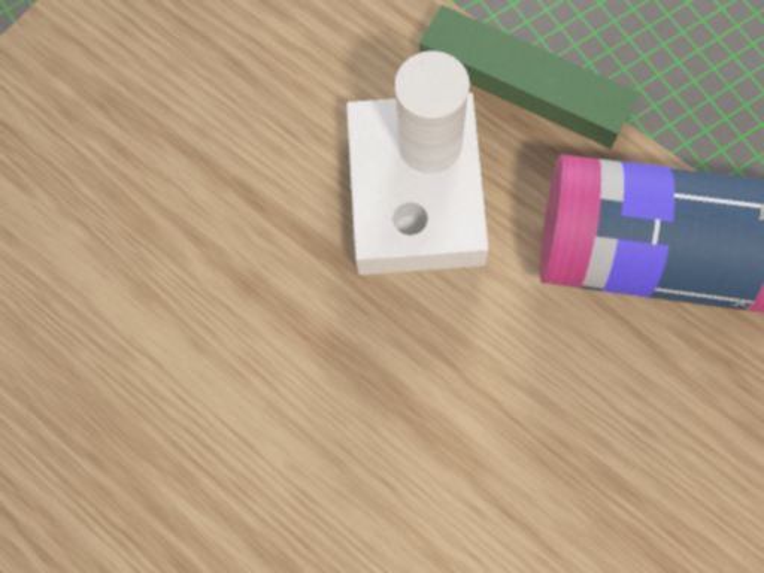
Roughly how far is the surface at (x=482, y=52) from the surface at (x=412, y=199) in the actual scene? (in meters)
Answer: 0.08 meters.
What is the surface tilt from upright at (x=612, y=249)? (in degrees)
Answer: 50 deg.
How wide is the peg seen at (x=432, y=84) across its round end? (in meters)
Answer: 0.03 meters.
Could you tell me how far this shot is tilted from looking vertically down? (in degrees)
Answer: 16 deg.
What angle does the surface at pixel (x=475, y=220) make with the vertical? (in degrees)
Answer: 90 deg.
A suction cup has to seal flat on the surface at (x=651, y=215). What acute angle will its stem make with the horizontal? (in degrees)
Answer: 82 deg.
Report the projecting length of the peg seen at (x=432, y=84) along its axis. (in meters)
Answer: 0.05 meters.
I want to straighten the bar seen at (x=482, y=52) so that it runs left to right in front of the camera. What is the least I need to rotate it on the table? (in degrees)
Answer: 29 deg.
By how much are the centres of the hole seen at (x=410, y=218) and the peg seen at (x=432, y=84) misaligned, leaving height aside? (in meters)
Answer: 0.03 meters.
